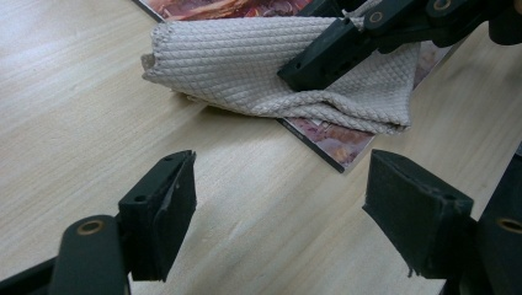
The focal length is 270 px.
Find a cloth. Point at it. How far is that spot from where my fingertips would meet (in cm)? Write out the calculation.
Where the fingertips would meet: at (283, 165), depth ≈ 11.4 cm
Cloth: at (259, 68), depth ≈ 12.2 cm
Forward = object depth − fingertip depth = 12.2 − 11.4 = 0.8 cm
Right of the fingertips ≈ -1.1 cm
Down from the fingertips ≈ -4.4 cm
Total distance = √(forward² + right² + down²) = √(0.8² + (-1.1)² + (-4.4)²) = 4.6 cm
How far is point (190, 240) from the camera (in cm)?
11.3
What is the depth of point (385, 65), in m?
0.140
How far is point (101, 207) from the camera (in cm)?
11.6
